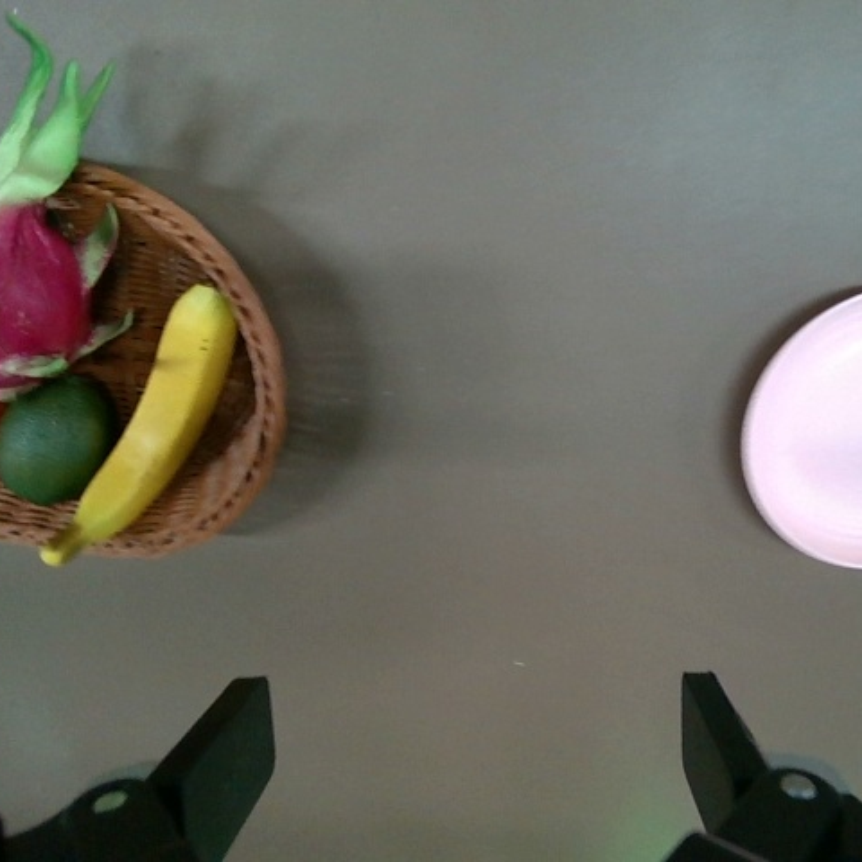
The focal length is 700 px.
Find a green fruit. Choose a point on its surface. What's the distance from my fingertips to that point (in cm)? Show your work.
Where the fingertips would meet: at (477, 686), depth ≈ 16.4 cm
Green fruit: at (54, 440), depth ≈ 42.4 cm
Ahead = object depth - fingertip depth = 42.4 - 16.4 = 26.0 cm
Right of the fingertips ≈ -27.7 cm
Down from the fingertips ≈ -5.5 cm
Total distance = √(ahead² + right² + down²) = √(26.0² + (-27.7)² + (-5.5)²) = 38.4 cm
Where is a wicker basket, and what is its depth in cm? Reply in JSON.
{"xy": [237, 466], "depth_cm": 44.1}
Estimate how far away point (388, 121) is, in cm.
42.4
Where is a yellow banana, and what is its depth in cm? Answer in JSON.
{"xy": [198, 342], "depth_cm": 40.2}
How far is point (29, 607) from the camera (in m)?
0.551
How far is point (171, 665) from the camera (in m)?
0.561
